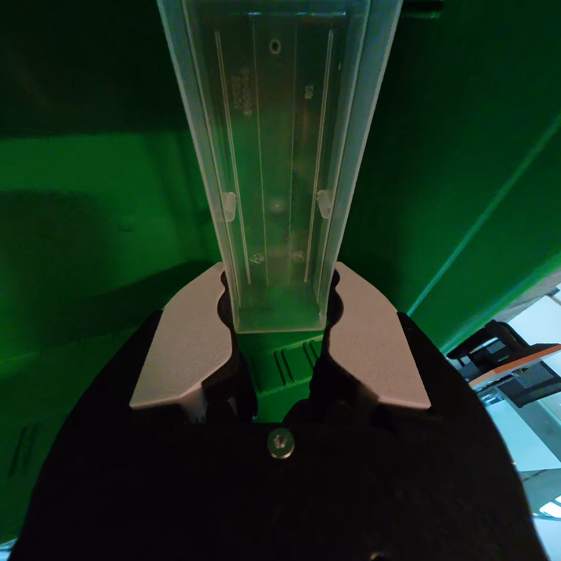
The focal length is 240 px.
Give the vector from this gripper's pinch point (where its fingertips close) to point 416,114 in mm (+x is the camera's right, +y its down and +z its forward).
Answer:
(57, -62, -45)

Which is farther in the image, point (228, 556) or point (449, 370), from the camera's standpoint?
point (449, 370)

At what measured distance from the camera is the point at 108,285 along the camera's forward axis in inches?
5.76

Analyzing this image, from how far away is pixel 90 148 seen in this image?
9.7 centimetres

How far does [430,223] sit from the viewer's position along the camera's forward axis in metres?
0.11

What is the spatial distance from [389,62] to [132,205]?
135mm

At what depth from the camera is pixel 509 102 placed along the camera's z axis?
7.3cm

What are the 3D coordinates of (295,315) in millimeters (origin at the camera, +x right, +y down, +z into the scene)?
(9, 21, 139)

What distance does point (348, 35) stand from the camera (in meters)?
0.07

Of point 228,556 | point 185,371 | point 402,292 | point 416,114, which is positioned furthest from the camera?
point 402,292

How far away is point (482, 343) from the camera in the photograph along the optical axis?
2.11 m

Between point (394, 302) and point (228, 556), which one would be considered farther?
point (394, 302)

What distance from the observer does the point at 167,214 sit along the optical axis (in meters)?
0.13

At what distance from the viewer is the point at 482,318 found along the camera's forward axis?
0.10m

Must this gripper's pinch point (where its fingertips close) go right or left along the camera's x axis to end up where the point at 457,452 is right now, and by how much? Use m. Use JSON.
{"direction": "right", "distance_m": 0.039}

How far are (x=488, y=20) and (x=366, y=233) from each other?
0.303 ft

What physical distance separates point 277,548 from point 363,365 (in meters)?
0.04

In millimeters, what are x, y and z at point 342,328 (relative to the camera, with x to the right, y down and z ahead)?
(22, 17, 84)

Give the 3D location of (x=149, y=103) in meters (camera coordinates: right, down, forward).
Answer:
(-0.052, -0.070, 0.093)

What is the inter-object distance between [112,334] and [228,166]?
157mm

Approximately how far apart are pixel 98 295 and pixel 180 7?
0.15 metres

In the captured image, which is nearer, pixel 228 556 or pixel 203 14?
pixel 228 556

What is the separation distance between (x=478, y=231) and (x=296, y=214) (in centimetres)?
7.5

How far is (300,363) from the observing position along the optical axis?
0.18 metres

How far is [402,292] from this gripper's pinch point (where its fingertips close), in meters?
0.07

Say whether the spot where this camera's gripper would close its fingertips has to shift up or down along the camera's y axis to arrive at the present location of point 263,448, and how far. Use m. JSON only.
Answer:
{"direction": "down", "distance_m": 0.043}

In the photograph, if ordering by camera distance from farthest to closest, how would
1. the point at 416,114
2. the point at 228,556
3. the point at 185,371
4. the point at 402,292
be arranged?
the point at 402,292, the point at 416,114, the point at 185,371, the point at 228,556
